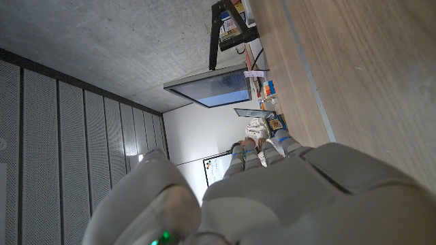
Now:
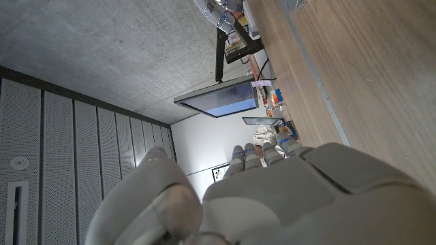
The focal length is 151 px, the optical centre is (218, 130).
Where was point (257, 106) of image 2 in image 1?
[250, 98]
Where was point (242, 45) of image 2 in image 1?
[238, 33]
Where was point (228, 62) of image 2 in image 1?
[222, 49]
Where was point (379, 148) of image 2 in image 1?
[362, 141]
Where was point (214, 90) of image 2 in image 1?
[206, 77]
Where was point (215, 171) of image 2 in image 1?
[206, 162]
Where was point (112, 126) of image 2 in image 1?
[100, 111]
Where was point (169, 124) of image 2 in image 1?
[161, 113]
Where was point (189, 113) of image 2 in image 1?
[182, 102]
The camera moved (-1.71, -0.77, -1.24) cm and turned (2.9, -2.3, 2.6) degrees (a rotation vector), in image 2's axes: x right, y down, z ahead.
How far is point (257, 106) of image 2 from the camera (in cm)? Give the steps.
Same point in image 1: (250, 98)
Lens distortion: small
Corrected for the turn = (250, 98) rotated by (-2.9, 2.3, -2.6) degrees = (255, 104)
Parallax in x = 255 - 257 = -2 px, too small to triangulate
Estimated depth ~ 111.4 cm
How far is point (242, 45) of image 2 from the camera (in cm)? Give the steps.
Same point in image 1: (238, 33)
Lens distortion: small, but non-square pixels can throw off triangulation
Estimated depth ~ 105.4 cm
